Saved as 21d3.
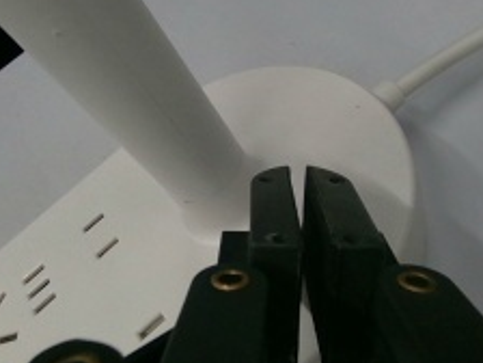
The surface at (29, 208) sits 220 mm from the camera.
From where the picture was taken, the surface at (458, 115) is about 157 mm away.
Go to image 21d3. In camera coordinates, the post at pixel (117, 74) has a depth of 85 mm.
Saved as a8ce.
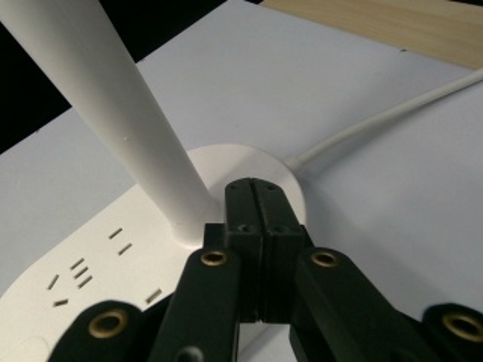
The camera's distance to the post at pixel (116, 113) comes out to 92 mm.
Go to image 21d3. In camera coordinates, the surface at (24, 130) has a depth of 260 mm.
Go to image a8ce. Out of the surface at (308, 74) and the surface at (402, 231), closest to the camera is the surface at (402, 231).
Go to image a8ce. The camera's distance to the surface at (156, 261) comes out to 152 mm.
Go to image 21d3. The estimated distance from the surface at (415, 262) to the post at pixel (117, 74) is 75 mm.
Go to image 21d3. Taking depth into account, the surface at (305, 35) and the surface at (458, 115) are 83 mm apart.
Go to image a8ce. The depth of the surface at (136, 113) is 96 mm.
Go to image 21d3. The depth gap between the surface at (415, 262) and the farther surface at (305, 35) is 106 mm.
